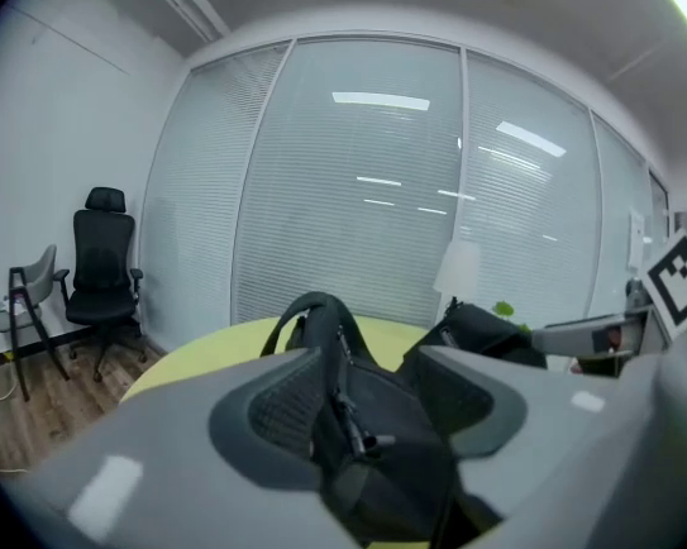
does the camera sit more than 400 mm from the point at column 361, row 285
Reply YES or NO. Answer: YES
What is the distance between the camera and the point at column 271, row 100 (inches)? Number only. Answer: 32.6
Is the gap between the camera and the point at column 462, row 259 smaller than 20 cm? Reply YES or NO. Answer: NO
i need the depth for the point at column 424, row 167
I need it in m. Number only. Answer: 0.754
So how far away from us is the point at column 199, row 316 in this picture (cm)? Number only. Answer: 108.6
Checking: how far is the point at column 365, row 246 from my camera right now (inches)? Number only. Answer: 33.5
